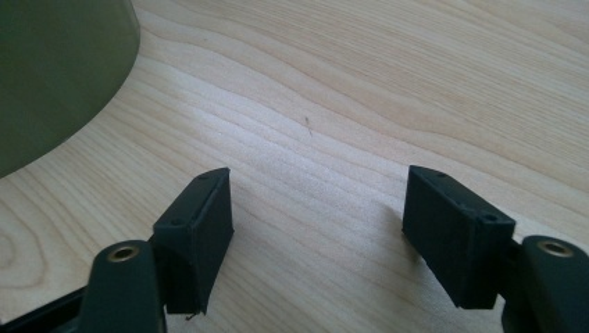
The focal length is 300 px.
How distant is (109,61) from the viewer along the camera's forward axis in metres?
0.130

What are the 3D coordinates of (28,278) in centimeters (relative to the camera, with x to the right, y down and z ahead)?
(-8.6, 3.6, 9.7)

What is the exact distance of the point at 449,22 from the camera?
0.546ft

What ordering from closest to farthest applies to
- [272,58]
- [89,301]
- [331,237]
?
[89,301]
[331,237]
[272,58]

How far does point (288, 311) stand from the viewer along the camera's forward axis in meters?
0.093

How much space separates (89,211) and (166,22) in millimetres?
112

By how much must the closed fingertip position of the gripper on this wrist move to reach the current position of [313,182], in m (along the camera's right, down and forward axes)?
(-0.001, 0.000, 0.003)

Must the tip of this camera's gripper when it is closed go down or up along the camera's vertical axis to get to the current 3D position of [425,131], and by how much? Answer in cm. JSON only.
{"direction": "up", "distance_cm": 2.2}

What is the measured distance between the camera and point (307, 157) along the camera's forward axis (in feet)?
0.398

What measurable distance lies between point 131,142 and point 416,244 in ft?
0.381

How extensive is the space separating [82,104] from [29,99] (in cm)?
1.9

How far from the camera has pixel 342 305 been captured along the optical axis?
3.68 inches

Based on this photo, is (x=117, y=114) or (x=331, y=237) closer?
(x=331, y=237)

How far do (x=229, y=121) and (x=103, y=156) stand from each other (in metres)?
0.053

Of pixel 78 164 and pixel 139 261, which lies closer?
pixel 139 261

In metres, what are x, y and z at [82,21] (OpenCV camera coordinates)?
(-0.079, -0.054, 0.112)

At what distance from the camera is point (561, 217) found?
10.8 cm

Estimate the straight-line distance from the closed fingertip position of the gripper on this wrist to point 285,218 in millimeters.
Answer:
17

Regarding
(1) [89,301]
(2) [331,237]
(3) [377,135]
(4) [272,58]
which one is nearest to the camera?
(1) [89,301]

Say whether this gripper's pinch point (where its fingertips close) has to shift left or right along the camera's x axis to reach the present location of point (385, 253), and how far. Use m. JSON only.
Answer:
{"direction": "right", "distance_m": 0.022}

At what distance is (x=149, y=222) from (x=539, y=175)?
14.9cm

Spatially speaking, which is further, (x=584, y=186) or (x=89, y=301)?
(x=584, y=186)

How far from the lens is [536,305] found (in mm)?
51

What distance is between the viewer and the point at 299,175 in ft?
0.384

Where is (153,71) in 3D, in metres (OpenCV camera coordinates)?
(-0.068, -0.046, 0.147)

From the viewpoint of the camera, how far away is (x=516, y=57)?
152mm

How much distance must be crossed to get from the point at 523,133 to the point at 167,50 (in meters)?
0.171
